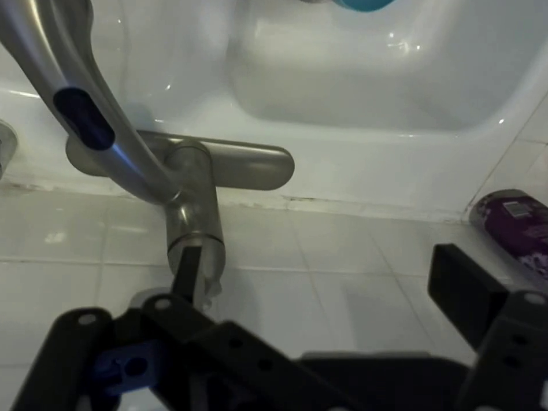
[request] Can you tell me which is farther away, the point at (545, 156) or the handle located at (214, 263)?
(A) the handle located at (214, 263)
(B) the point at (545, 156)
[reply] B
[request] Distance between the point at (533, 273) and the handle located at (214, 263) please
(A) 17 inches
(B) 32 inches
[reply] A
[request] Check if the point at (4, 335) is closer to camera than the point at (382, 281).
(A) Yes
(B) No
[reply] A
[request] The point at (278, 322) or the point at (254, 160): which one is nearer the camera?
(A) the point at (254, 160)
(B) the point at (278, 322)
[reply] B
